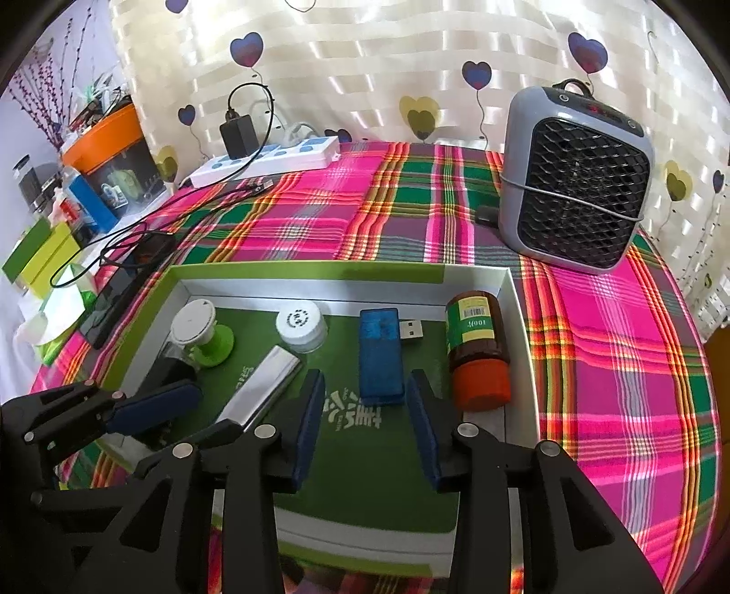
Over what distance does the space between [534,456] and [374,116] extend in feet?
1.48

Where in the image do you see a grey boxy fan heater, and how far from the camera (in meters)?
(577,182), 0.127 meters

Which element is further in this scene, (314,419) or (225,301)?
(225,301)

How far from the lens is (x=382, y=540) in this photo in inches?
3.68

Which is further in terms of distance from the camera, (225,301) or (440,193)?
(440,193)

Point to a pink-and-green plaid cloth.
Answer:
(616, 365)

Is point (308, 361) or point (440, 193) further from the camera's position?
point (440, 193)

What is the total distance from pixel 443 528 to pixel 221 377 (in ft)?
0.49

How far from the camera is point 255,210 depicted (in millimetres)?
288

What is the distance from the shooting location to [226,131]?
33.0cm

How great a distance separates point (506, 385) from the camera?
0.357ft

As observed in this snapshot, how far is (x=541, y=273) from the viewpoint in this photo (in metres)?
0.18

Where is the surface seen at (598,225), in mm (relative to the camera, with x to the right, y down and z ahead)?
(163, -56, 137)

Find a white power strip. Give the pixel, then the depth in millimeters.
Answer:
[269,160], 342 millimeters

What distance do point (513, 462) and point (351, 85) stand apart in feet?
1.51

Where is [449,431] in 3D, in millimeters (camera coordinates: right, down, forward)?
(27, 39, 78)

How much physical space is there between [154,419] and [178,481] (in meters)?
0.08

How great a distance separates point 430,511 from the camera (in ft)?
0.33

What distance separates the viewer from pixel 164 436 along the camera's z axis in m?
0.13

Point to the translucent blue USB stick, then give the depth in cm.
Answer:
(381, 354), 14.0 cm

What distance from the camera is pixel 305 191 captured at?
296mm
